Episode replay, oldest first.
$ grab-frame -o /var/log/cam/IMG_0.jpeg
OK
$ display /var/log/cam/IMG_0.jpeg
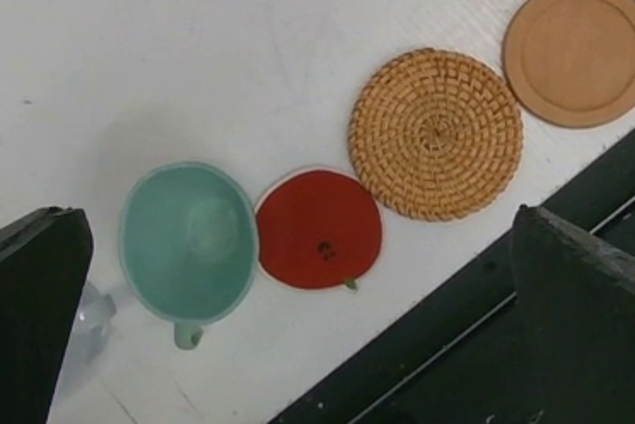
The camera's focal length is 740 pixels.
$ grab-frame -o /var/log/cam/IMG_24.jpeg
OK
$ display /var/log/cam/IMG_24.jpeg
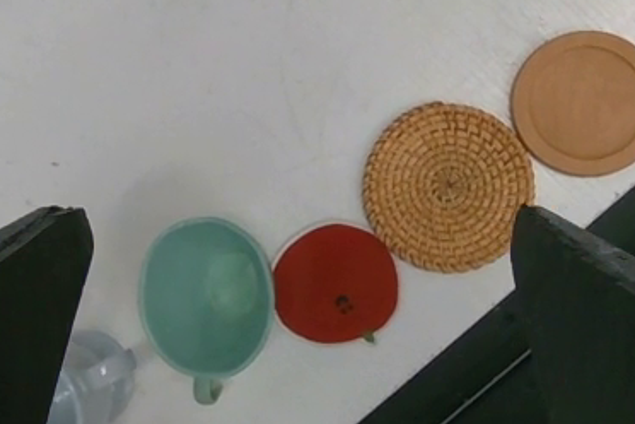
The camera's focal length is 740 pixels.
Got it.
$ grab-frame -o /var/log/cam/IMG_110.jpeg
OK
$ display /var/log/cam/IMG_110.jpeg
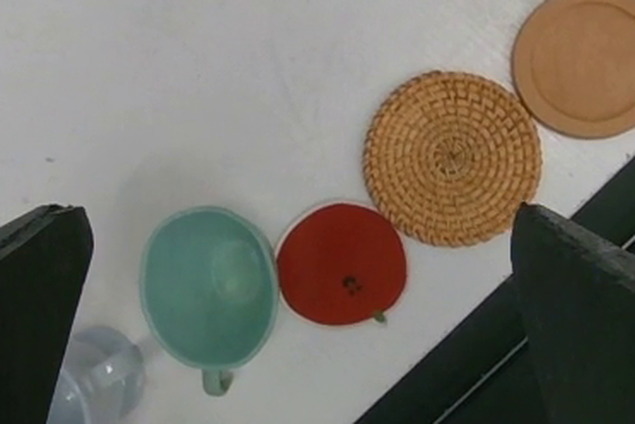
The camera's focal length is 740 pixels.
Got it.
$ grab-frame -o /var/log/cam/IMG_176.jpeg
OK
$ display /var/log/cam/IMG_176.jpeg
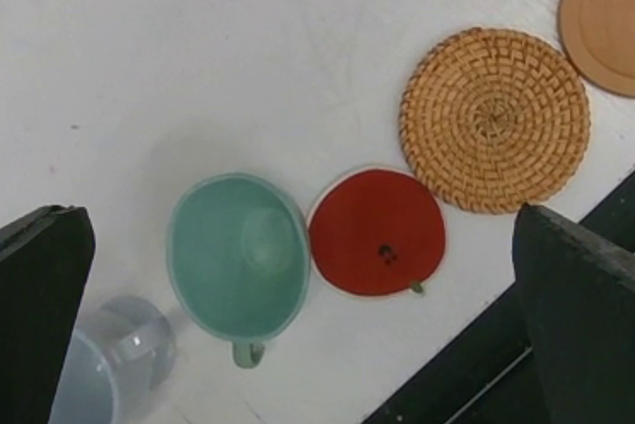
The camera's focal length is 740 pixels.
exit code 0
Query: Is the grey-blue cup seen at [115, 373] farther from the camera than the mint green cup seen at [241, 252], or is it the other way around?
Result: the mint green cup
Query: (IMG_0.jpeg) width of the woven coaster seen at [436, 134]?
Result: about 11 centimeters
